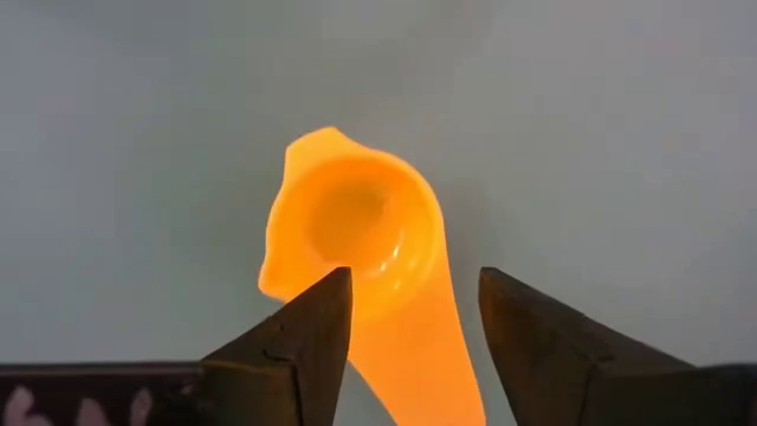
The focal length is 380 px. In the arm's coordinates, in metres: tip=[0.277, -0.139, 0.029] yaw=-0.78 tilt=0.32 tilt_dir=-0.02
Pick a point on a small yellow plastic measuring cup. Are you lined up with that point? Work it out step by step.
Small yellow plastic measuring cup: at (356, 212)
Where the gripper would land: (407, 274)
Gap right in the picture ~ -0.014 m
Gap up in the picture ~ 0.018 m
Picture right, in the arm's axes = (cos(yaw), sin(yaw)) = (cos(-0.78), sin(-0.78)) = (0.711, -0.703)
Picture up, in the arm's axes = (-sin(yaw), cos(yaw)) = (0.703, 0.711)
Move = gap right * picture right + gap up * picture up = -0.014 * (0.711, -0.703) + 0.018 * (0.703, 0.711) = (0.003, 0.023) m
Goal = tip + move = (0.277, -0.139) + (0.003, 0.023) = (0.280, -0.116) m
Length of the move = sqrt(0.003**2 + 0.023**2) = 0.023 m
Lined up (within 0.02 m)? 0.023 >= 0.02, so no
